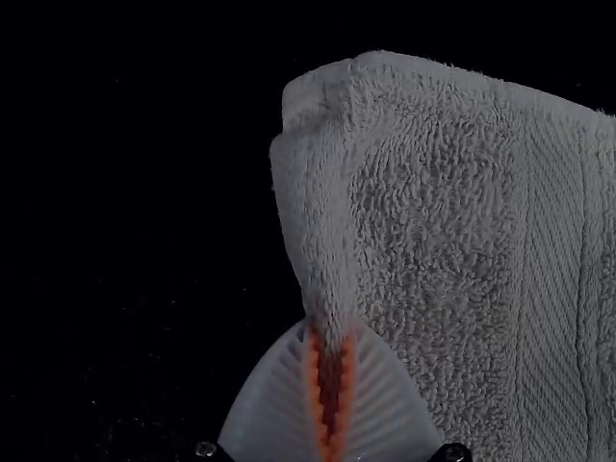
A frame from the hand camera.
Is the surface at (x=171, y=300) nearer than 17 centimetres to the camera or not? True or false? True
